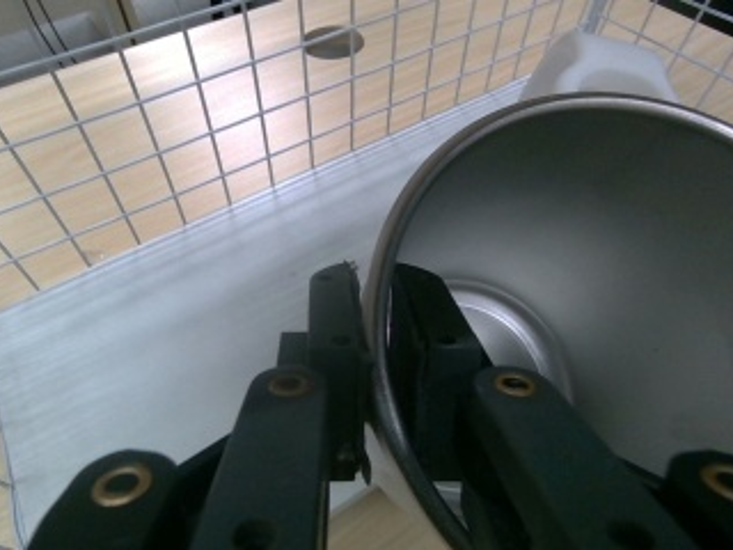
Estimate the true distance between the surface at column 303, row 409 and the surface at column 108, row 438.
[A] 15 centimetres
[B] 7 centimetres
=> A
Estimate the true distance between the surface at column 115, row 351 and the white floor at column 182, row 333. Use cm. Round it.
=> 3 centimetres.
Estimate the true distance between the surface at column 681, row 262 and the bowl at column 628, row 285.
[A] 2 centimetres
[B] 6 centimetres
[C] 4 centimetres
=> A
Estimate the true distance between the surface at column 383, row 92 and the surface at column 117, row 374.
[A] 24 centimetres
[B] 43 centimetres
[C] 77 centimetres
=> A
